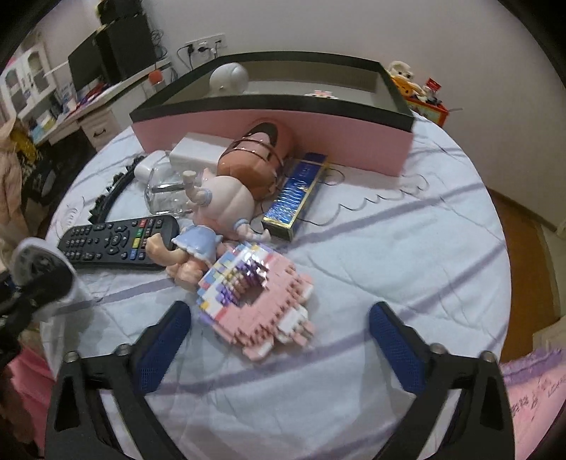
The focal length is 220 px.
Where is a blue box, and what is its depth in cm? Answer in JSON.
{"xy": [295, 195], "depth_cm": 14.1}
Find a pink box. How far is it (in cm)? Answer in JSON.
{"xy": [318, 130], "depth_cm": 15.3}
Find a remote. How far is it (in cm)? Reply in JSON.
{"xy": [117, 241], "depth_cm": 13.4}
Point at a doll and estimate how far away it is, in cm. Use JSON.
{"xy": [209, 226], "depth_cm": 12.7}
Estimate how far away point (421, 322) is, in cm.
10.2
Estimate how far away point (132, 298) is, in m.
0.12
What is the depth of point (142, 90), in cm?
73.5
